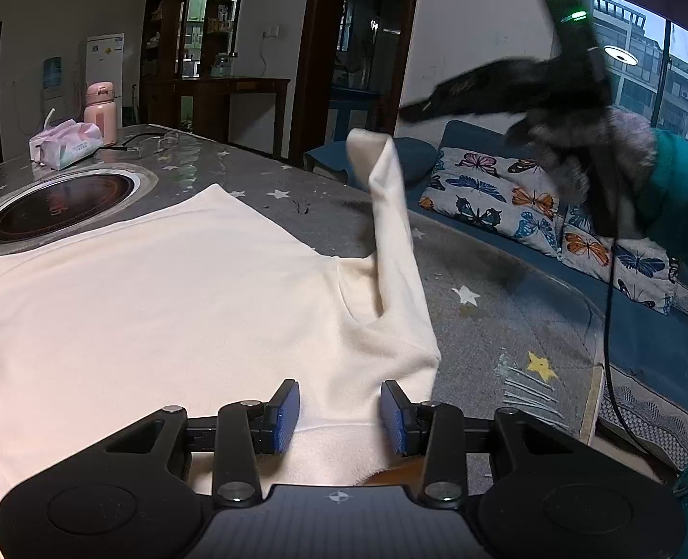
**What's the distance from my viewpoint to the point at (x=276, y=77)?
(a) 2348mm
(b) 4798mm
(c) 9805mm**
a

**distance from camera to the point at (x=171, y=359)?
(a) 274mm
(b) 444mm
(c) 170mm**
c

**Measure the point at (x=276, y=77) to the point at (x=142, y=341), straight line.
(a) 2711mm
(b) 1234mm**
a

